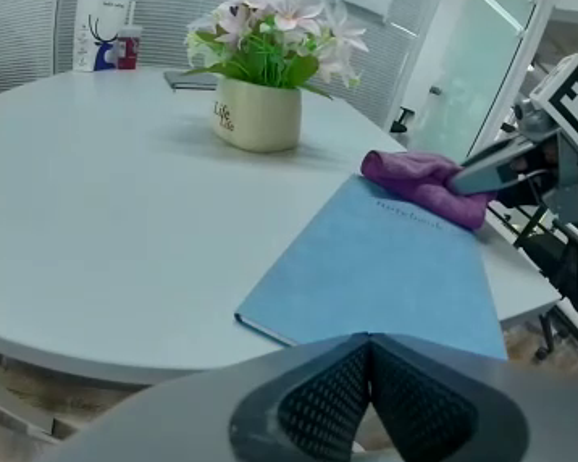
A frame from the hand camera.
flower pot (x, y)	(255, 115)
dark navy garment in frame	NO
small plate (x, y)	no small plate in this image
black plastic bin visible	NO
